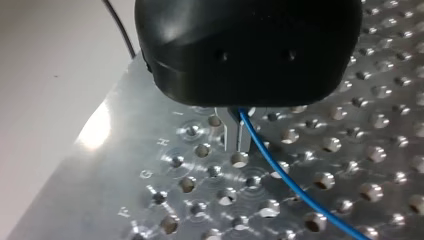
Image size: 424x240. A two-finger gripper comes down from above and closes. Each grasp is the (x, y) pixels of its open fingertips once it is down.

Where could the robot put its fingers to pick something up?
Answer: [[237, 137], [326, 212]]

